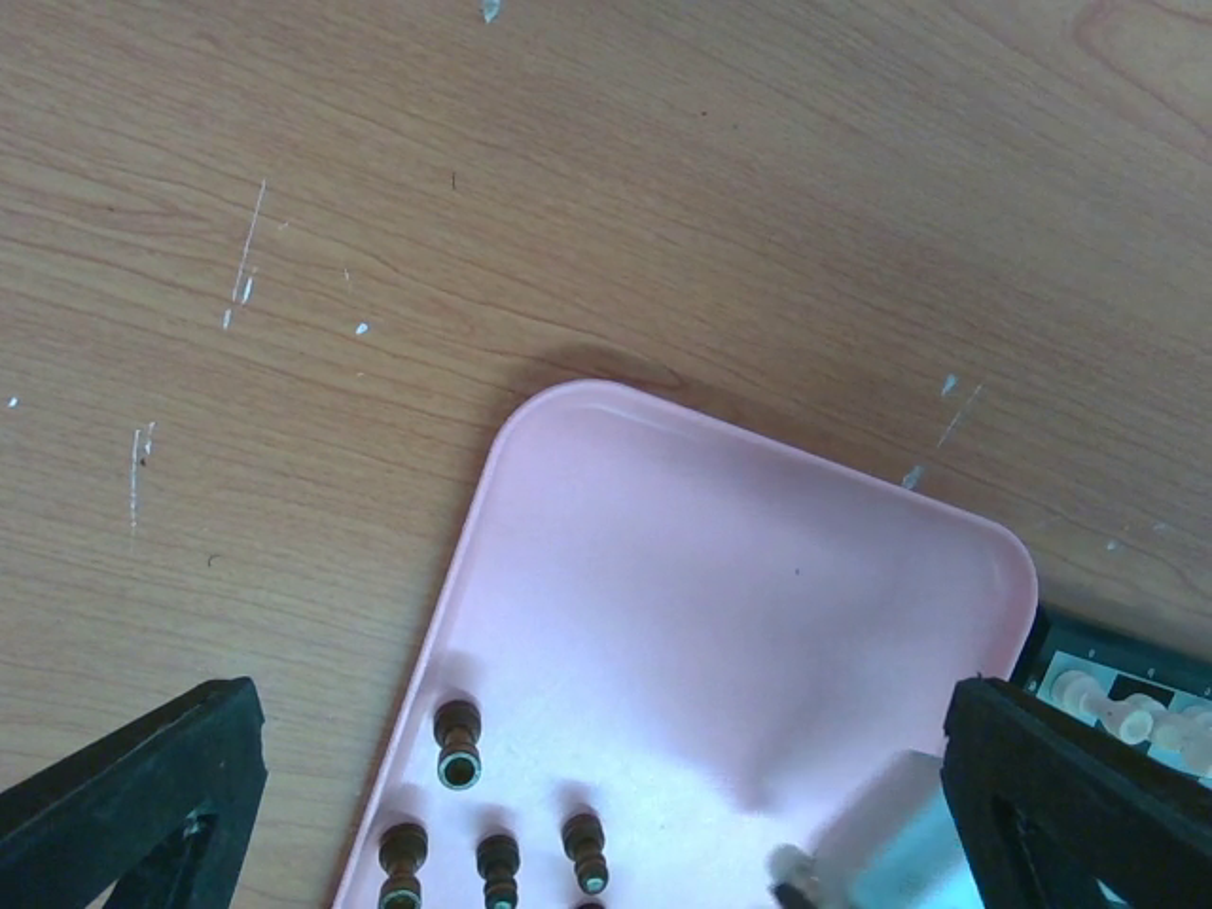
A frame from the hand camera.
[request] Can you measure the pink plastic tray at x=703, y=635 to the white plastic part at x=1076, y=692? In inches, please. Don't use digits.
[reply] Six inches.
